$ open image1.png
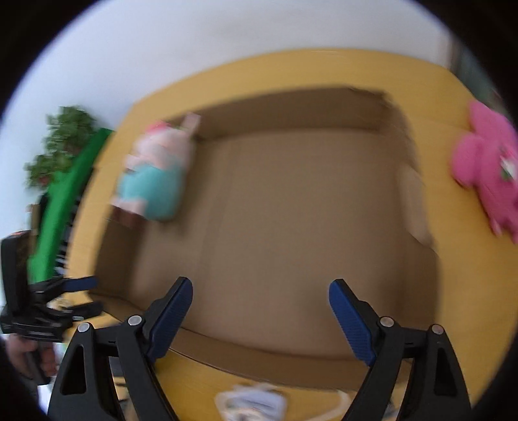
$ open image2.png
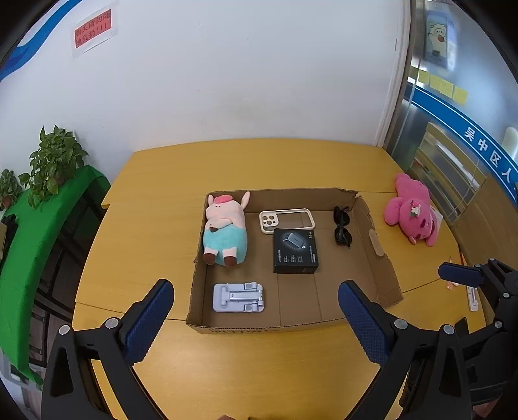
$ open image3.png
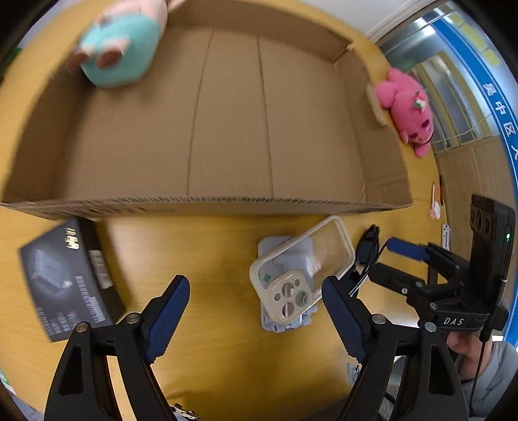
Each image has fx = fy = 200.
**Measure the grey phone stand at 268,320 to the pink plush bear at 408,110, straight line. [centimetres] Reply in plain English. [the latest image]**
Straight-line distance, the grey phone stand at 268,320 to the pink plush bear at 408,110: 50.2 centimeters.

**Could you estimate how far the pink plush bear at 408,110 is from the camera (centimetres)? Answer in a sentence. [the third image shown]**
The pink plush bear at 408,110 lies at roughly 29.8 centimeters from the camera.

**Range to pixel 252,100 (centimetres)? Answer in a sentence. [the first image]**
The distance from the camera to pixel 252,100 is 25.6 centimeters.

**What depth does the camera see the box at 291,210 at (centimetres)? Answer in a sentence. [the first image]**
The camera is separated from the box at 291,210 by 25.6 centimeters.

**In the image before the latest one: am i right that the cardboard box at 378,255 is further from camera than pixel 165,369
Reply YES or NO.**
YES.

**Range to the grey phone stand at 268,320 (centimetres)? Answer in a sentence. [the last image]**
The camera's distance to the grey phone stand at 268,320 comes out to 19.6 centimeters.

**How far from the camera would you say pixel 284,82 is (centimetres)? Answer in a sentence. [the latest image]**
Pixel 284,82 lies at roughly 25.2 centimeters from the camera.

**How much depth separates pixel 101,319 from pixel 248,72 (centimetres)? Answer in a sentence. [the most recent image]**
The difference in camera distance, pixel 248,72 minus pixel 101,319, is 12.1 centimeters.

